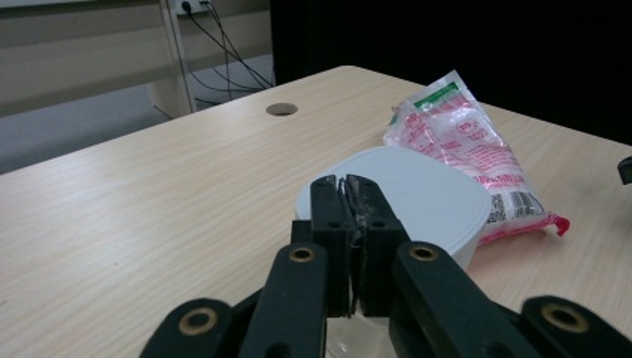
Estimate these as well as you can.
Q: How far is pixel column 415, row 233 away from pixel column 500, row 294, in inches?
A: About 6.6 inches.
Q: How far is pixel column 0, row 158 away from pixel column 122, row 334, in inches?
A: About 76.8 inches.
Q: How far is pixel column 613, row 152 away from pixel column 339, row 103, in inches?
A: About 14.5 inches.
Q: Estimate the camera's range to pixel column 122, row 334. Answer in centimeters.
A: Looks like 21.3 centimeters.
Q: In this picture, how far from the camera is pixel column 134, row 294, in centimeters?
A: Depth: 23.8 centimeters.
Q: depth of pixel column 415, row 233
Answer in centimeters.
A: Close to 12.2 centimeters.
